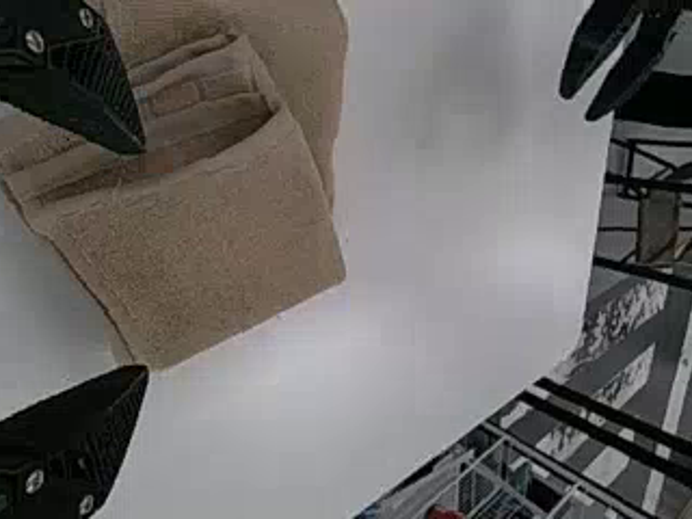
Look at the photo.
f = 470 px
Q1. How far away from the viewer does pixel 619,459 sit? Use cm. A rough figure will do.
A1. Roughly 416 cm.

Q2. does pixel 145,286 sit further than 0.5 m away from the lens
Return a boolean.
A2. False

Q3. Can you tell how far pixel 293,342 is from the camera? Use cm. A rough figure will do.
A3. About 41 cm.

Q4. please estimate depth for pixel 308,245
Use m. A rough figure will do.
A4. 0.34 m.

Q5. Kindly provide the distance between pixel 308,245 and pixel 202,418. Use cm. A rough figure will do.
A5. ~16 cm

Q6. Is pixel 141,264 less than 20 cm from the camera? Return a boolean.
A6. False

